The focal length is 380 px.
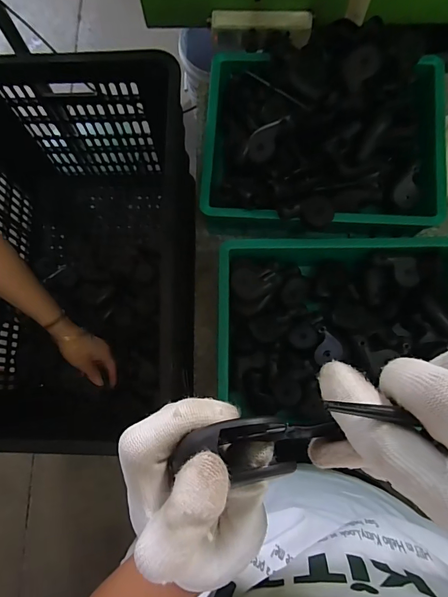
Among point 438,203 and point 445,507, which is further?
point 438,203

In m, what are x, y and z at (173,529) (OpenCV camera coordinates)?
(-0.018, 0.082, 0.128)

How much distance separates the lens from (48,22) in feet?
5.110

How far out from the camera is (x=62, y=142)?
715 mm

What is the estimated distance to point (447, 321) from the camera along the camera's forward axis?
1.743 ft

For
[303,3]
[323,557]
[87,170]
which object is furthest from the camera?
[87,170]

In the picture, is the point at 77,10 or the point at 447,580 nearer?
the point at 447,580

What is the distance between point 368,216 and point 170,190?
30.7 cm

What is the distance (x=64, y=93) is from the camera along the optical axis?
0.612m

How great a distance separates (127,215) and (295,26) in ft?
1.458

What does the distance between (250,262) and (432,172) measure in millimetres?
284

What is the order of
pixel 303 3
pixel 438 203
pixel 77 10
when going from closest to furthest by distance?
pixel 438 203, pixel 303 3, pixel 77 10

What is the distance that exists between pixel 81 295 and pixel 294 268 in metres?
0.401

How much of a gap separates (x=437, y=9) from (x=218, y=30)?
40.3cm

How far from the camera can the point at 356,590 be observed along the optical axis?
226 millimetres

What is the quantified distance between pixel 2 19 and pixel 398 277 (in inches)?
41.23

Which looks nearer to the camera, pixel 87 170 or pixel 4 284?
pixel 4 284

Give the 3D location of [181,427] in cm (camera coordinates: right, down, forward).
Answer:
(-1.8, 5.5, 15.7)

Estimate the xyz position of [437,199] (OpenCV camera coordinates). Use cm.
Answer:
(29.4, -13.4, 56.4)

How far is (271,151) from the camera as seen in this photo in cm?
52.8

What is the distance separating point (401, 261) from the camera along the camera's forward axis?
55.9cm

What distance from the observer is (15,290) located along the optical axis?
519mm

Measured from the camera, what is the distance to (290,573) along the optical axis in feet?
0.797
